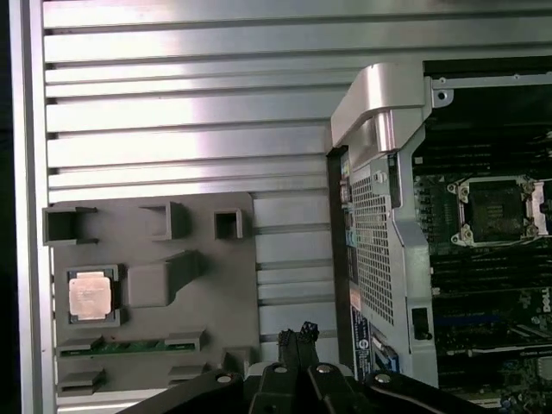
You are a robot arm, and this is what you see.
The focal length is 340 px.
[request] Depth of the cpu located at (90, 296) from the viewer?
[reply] The cpu located at (90, 296) sits about 0.354 meters away.
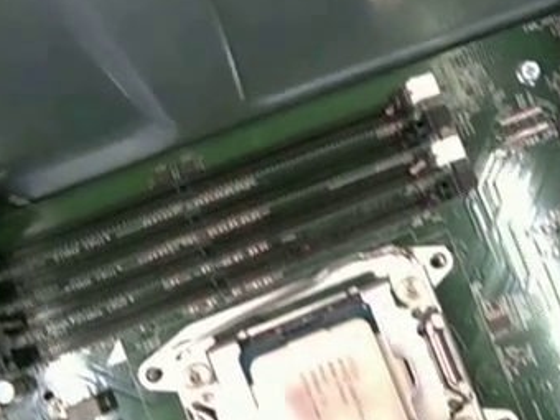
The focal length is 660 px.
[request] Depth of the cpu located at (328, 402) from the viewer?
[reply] The cpu located at (328, 402) sits about 0.192 meters away.
